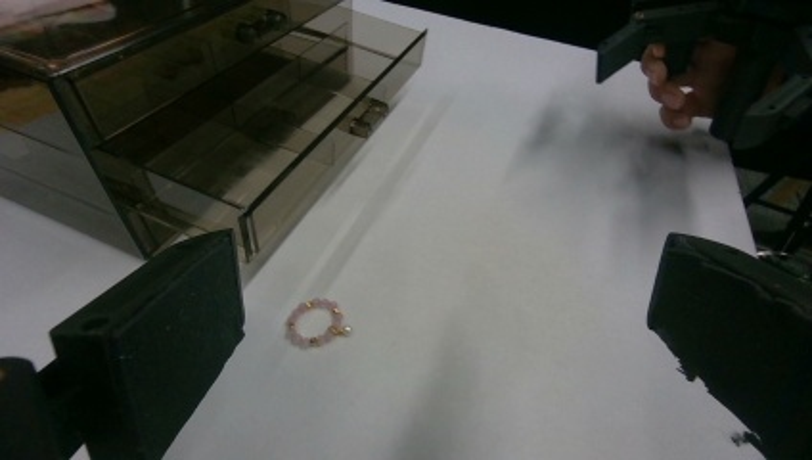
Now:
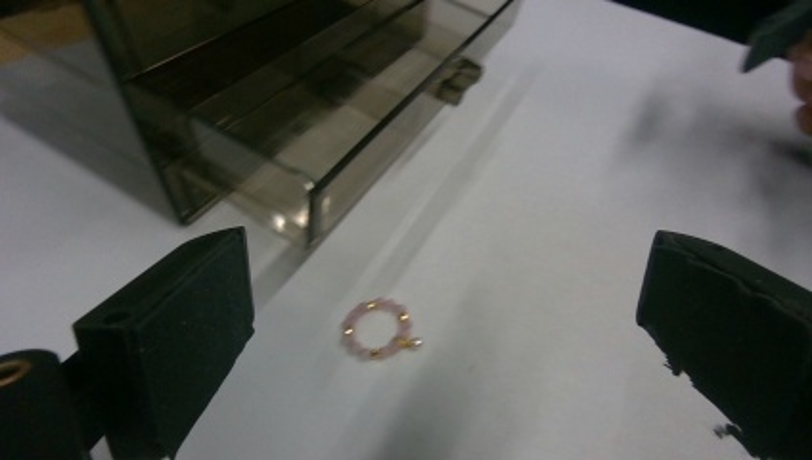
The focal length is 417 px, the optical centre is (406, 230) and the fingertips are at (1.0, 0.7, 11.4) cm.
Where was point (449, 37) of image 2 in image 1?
[363, 80]
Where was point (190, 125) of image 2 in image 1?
[147, 177]
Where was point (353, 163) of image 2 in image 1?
[276, 191]
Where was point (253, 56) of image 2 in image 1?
[195, 116]
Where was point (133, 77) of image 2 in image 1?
[98, 144]
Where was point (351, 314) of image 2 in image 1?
[293, 313]
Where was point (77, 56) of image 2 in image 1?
[44, 131]
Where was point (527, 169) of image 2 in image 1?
[441, 182]
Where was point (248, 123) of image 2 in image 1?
[197, 170]
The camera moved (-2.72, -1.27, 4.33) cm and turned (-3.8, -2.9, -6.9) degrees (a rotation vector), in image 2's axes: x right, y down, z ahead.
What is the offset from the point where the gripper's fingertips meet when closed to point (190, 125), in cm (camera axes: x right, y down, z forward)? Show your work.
Same point in image 1: (147, 177)
Lens distortion: small
Corrected for the turn = (147, 177) rotated by (3.8, 2.9, 6.9) degrees = (182, 121)
Parallax in x = 182 − 190 = -8 px, too small to triangulate
Depth ≈ 14.1 cm
Right of the camera = (x − centre x) × depth / focal length = (190 − 406) × 14.1 / 417 = -7.3 cm
Down from the camera = (y − centre y) × depth / focal length = (125 − 230) × 14.1 / 417 = -3.6 cm
Offset = (right, down, depth) − fingertips = (-7.3, -3.6, 14.1) − (1.0, 0.7, 11.4) = (-8.3, -4.3, 2.7) cm
If I closed now, would that point be between the fingertips? no
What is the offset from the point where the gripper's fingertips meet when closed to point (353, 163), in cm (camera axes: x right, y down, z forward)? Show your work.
Same point in image 1: (276, 191)
Lens distortion: small
Corrected for the turn = (276, 191) rotated by (3.8, 2.9, 6.9) degrees = (305, 150)
Parallax in x = 305 − 353 = -48 px
Pixels from centre = 305 − 406 = -101 px
Depth = (focal length × move right − pixels from centre × move ahead) / parallax = (417 × (-2.72) − (-101) × 4.33) / (-48) = (-1134.24 − (-437.33)) / (-48) = -696.91 / (-48) = 14.5 cm
Right of the camera = (x − centre x) × depth / focal length = (353 − 406) × 14.5 / 417 = -1.8 cm
Down from the camera = (y − centre y) × depth / focal length = (163 − 230) × 14.5 / 417 = -2.3 cm
Offset = (right, down, depth) − fingertips = (-1.8, -2.3, 14.5) − (1.0, 0.7, 11.4) = (-2.8, -3.0, 3.1) cm
If I closed now, would that point be between the fingertips? no
